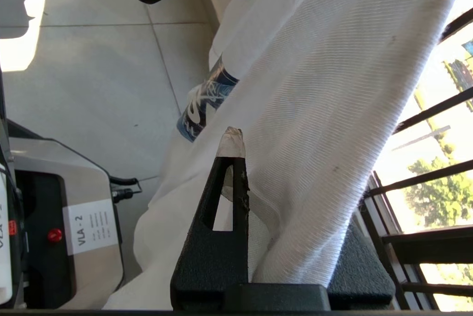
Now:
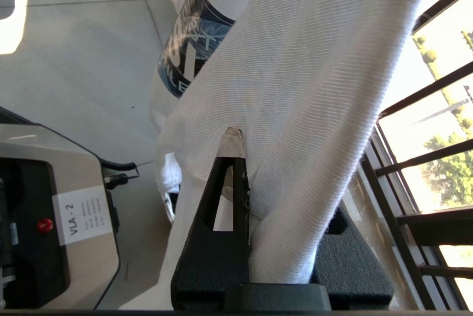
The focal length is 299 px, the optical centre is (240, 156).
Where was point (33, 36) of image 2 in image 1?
[45, 54]
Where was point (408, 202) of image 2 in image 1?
[392, 223]
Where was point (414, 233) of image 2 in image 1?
[397, 252]
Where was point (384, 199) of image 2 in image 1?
[369, 220]
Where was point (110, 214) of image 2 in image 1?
[116, 226]
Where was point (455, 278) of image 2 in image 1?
[434, 294]
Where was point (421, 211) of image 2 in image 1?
[404, 232]
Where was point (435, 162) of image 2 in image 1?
[419, 185]
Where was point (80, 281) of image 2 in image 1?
[85, 290]
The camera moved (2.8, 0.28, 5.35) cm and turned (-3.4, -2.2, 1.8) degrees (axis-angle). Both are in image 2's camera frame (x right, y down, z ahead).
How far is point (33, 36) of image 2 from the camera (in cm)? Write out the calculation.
In image 1: (45, 54)
Lens distortion: too large to triangulate
Depth ≈ 89.5 cm
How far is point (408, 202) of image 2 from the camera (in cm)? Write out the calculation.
In image 1: (392, 223)
Lens distortion: small
Corrected for the turn = (392, 223) rotated by (3.4, 2.2, -1.8) degrees = (407, 201)
Disparity in x = 407 - 408 = -1 px, too small to triangulate
Depth ≈ 78.2 cm
